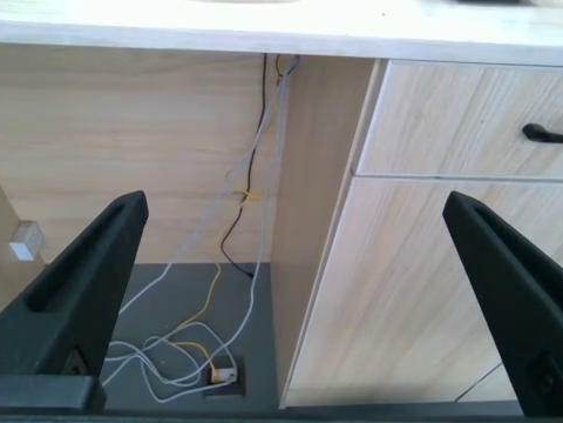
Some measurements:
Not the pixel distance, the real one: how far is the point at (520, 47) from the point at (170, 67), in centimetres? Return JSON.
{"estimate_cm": 65.9}

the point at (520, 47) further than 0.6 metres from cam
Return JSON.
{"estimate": false}

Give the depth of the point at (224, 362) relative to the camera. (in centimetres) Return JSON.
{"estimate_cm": 108.8}

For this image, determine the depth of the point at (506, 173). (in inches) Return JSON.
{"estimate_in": 19.2}

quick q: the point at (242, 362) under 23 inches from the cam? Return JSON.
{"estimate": false}

